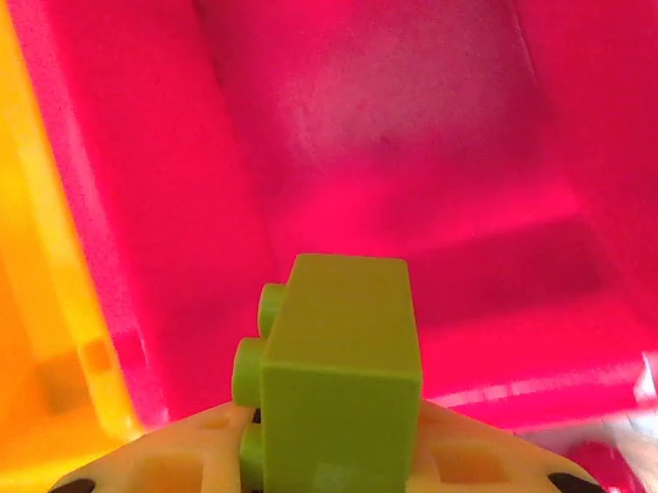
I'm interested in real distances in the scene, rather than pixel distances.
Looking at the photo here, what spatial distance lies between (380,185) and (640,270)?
77mm

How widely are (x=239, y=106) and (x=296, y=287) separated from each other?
4.53 inches

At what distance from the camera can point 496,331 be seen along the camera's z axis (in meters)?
0.14

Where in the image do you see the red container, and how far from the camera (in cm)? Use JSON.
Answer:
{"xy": [407, 132], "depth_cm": 15.5}

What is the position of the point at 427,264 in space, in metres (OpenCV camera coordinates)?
(0.032, 0.006, 0.158)

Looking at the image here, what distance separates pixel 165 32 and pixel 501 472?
0.461 ft

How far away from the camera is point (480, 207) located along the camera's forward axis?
15.2cm

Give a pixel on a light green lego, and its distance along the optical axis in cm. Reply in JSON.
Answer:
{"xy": [340, 369], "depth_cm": 5.2}

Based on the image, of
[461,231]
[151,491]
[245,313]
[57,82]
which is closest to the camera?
[151,491]

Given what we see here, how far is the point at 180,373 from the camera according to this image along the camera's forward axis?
101 millimetres

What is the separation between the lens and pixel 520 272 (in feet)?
0.49

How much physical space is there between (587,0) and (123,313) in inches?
4.65

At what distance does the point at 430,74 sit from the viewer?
15.1cm

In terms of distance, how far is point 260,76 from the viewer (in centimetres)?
16.4

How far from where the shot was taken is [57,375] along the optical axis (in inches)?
7.84

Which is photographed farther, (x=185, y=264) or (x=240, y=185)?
(x=240, y=185)

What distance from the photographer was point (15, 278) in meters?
0.20

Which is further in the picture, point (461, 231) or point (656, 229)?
point (461, 231)

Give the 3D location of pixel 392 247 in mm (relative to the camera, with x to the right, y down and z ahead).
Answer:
(21, 0, 160)
